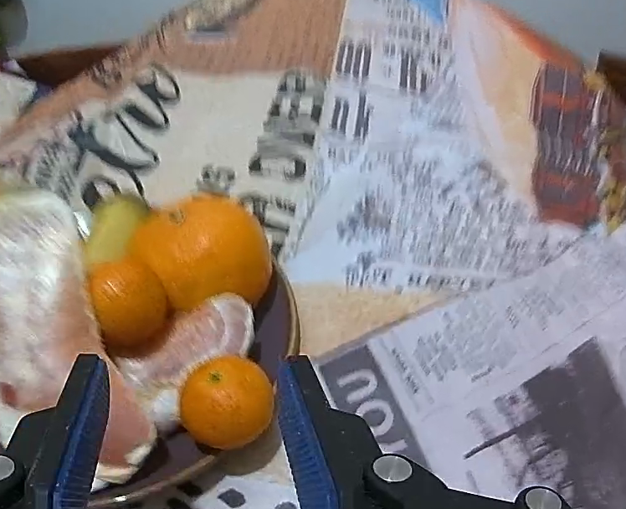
Which of these two is further from the camera: the small mandarin at pixel (227, 401), the round table at pixel (581, 362)?
[1] the small mandarin [2] the round table

2

Give the 3D distance separating the small mandarin at pixel (227, 401) and the point at (402, 228).
[1] 17 cm [2] 10 cm

1

So how far away from us is the point at (346, 332) in this picture?
[1] 72 cm [2] 41 cm [3] 126 cm [4] 23 cm

4

The point at (207, 226) further away than the point at (621, 119)?
[1] No [2] Yes

1

how far away is the point at (402, 228) from the camera in this shot
[1] 9 cm [2] 20 cm [3] 13 cm [4] 30 cm

4

How far away does the point at (534, 173) sit from the point where this was shot?
[1] 34 cm [2] 79 cm [3] 121 cm [4] 52 cm

1

Which is the far one, the point at (262, 181) or the point at (344, 245)?
[1] the point at (344, 245) [2] the point at (262, 181)

2

Based on this photo, what's the distance between the point at (621, 119) and the round table at pixel (581, 362)?
[1] 33 cm [2] 52 cm

1

